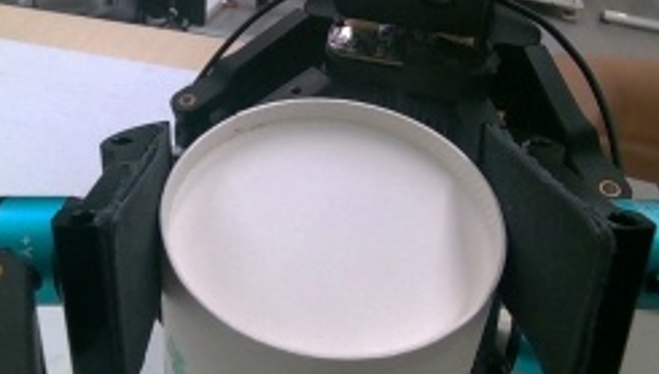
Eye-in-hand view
Depth estimate for point (299, 273), please. Give it in centimetres.
Answer: Roughly 7.7 cm
Which one is farther, camera-wise: point (275, 63) or point (213, 189)?
Answer: Point (275, 63)
Need to know the nearer one: point (119, 372) or point (431, 44).
Answer: Point (119, 372)
how far point (299, 273) from point (566, 262)
Give it in centimetres.
Answer: Roughly 3.5 cm
